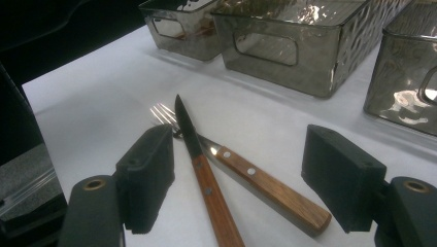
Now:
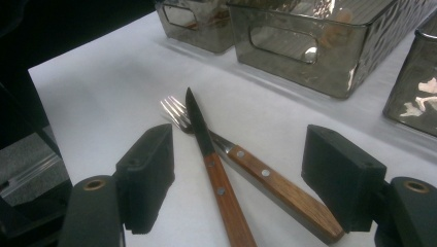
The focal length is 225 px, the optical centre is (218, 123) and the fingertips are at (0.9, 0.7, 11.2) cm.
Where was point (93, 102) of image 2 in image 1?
[86, 113]
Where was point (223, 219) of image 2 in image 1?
[210, 218]
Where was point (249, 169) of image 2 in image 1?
[236, 168]
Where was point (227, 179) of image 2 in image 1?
[214, 179]
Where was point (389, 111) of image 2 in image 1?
[369, 107]
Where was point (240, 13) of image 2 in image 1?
[224, 22]
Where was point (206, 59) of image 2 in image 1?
[195, 67]
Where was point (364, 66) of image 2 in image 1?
[343, 66]
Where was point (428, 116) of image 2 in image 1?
[404, 110]
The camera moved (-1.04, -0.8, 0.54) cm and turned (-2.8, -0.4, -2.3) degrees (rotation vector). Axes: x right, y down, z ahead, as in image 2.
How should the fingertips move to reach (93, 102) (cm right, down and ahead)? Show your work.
Match in image 1: (86, 113)
Lens distortion: small
With the camera's turn undone = (86, 113) rotated by (2.8, 0.4, 2.3) degrees = (88, 97)
Parallax in x = 88 − 93 = -5 px, too small to triangulate
Estimated depth ≈ 30.7 cm
Right of the camera = (x − centre x) × depth / focal length = (93 − 218) × 30.7 / 225 = -17.1 cm
Down from the camera = (y − centre y) × depth / focal length = (102 − 123) × 30.7 / 225 = -2.9 cm
Offset = (right, down, depth) − fingertips = (-17.1, -2.9, 30.7) − (0.9, 0.7, 11.2) = (-18.0, -3.6, 19.5) cm
If I closed now, would that point be between the fingertips? no
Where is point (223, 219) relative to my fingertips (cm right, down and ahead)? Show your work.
Match in image 1: (210, 218)
Lens distortion: small
With the camera's turn undone = (210, 218) rotated by (2.8, 0.4, 2.3) degrees = (208, 205)
Parallax in x = 208 − 223 = -15 px
Pixels from centre = 208 − 218 = -10 px
Depth = (focal length × move right − pixels from centre × move ahead) / parallax = (225 × (-1.04) − (-10) × 0.54) / (-15) = (-234 − (-5.4)) / (-15) = -228.6 / (-15) = 15.2 cm
Right of the camera = (x − centre x) × depth / focal length = (223 − 218) × 15.2 / 225 = 0.3 cm
Down from the camera = (y − centre y) × depth / focal length = (219 − 123) × 15.2 / 225 = 6.5 cm
Offset = (right, down, depth) − fingertips = (0.3, 6.5, 15.2) − (0.9, 0.7, 11.2) = (-0.6, 5.8, 4.0) cm
If I closed now, would that point be between the fingertips? no
